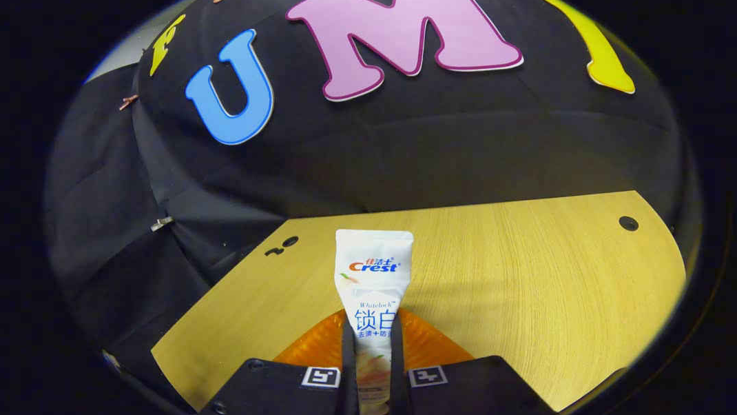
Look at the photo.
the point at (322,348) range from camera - 87 mm
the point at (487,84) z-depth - 298 mm
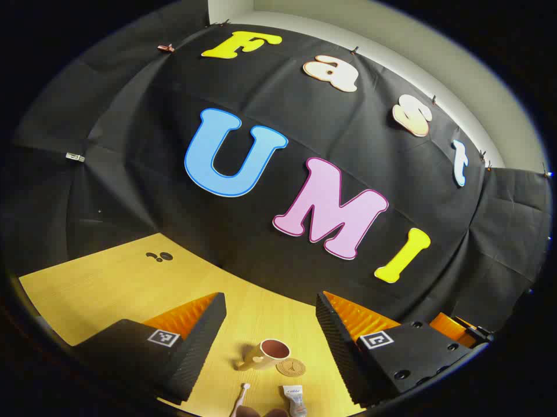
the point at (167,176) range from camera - 608 mm
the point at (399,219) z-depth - 618 mm
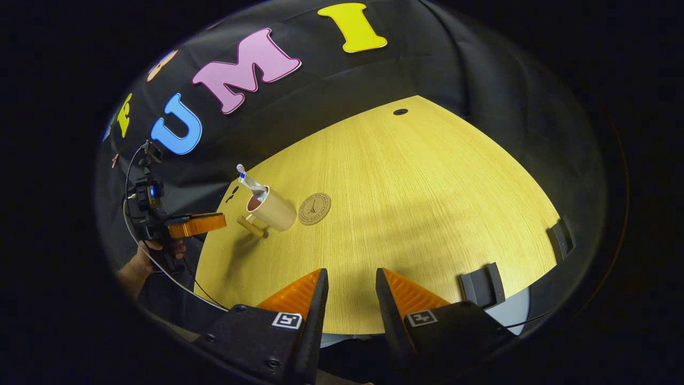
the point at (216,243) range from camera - 544 mm
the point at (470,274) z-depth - 146 mm
